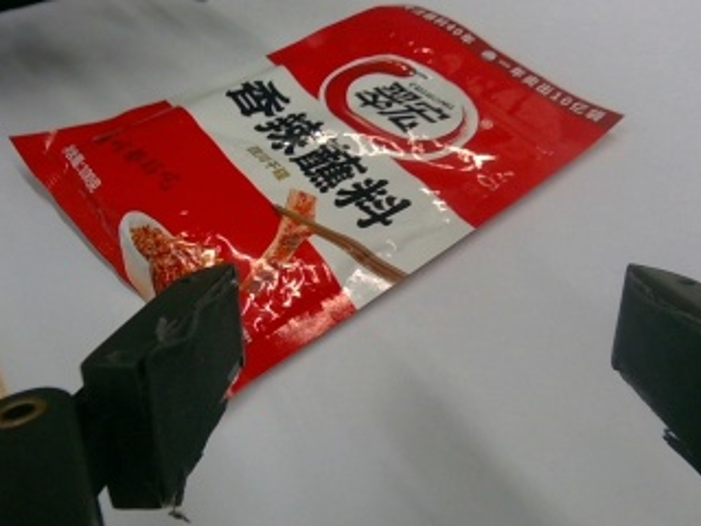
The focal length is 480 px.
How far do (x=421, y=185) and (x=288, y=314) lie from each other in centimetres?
8.0

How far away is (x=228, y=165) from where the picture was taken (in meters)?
0.20

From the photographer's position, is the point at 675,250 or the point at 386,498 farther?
the point at 675,250

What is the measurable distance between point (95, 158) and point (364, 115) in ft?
0.38

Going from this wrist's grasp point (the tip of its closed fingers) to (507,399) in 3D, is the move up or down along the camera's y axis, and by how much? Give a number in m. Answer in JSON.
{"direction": "down", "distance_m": 0.039}

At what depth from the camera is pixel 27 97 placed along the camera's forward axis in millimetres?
251

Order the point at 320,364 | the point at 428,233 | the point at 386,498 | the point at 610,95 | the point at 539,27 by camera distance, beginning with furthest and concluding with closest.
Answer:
the point at 539,27, the point at 610,95, the point at 428,233, the point at 320,364, the point at 386,498

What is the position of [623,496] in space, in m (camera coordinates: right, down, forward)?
(0.081, 0.069, 0.134)

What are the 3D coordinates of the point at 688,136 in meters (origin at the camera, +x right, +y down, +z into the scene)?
(0.166, -0.062, 0.220)

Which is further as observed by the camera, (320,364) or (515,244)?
(515,244)

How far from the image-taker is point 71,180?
198 millimetres

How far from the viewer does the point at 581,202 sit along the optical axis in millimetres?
199

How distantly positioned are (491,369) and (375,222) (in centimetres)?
6.9

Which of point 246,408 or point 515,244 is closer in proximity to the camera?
point 246,408

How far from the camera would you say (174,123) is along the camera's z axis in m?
0.21

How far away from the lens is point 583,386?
0.504ft

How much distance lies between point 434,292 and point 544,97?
12.8 centimetres

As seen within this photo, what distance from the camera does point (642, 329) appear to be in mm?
79

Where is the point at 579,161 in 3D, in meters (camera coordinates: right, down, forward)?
(0.106, -0.047, 0.213)

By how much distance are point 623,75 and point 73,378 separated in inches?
11.50

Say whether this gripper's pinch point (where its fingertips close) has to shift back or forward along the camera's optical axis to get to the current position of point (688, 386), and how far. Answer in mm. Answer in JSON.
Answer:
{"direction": "back", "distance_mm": 42}

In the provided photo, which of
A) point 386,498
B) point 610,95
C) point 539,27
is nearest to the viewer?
point 386,498

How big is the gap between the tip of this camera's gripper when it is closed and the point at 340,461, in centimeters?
6.7

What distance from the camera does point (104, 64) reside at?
26.5 centimetres

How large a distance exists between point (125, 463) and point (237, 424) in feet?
0.29

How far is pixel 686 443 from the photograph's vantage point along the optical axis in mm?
70

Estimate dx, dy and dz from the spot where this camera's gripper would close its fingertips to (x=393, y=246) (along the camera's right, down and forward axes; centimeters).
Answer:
(-0.1, -1.3, 6.8)
